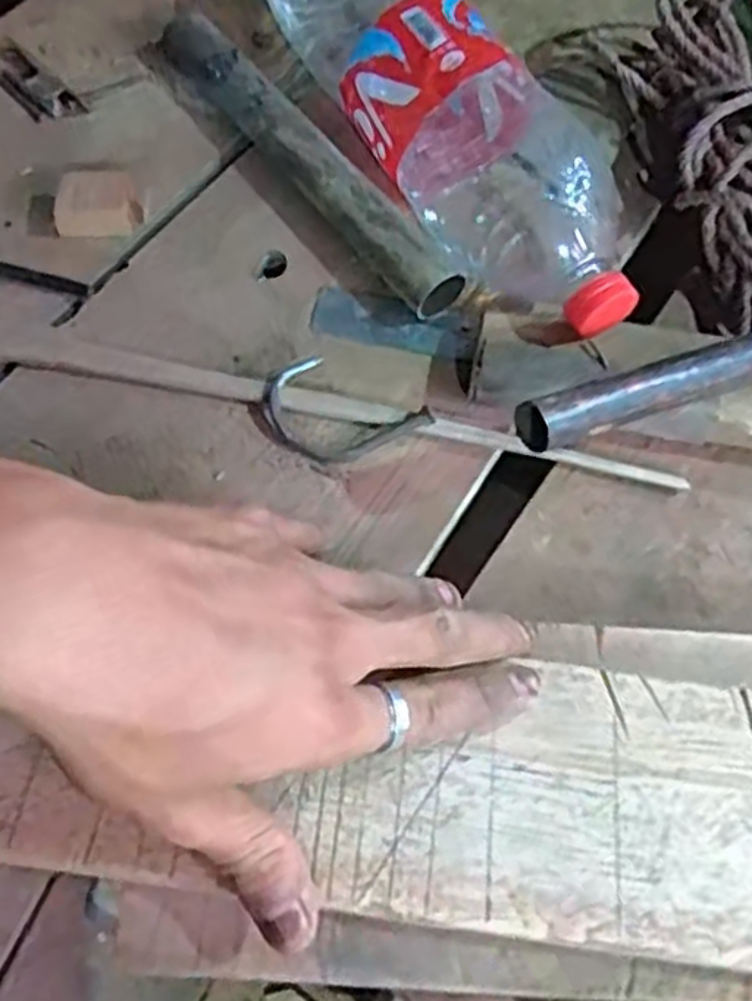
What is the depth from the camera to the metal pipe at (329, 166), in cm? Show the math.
Opposite edges: (171, 22), (452, 304)
True size parallel to the image plane ≈ 22.1 cm
Size in the image = sqrt((452 - 171)^2 + (304 - 22)^2) = 398 px
Focal length ≈ 880 px
Depth = focal length * true size / size in the image = 880 * 22.1 / 398 = 48.9 cm
